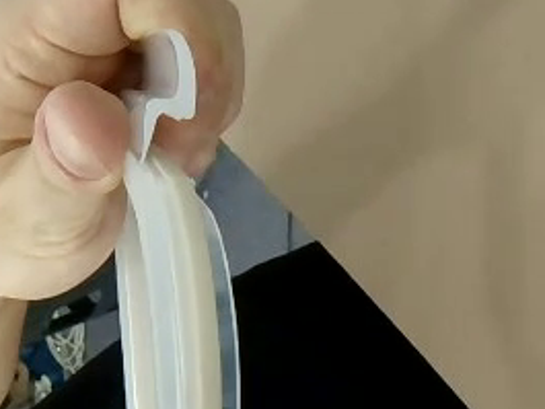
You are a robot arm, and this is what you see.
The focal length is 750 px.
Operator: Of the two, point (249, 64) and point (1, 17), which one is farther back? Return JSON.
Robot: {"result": "point (249, 64)"}
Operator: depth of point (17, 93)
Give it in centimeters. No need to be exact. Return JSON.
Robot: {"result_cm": 20}
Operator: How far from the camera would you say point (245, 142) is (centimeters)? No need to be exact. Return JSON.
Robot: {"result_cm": 59}
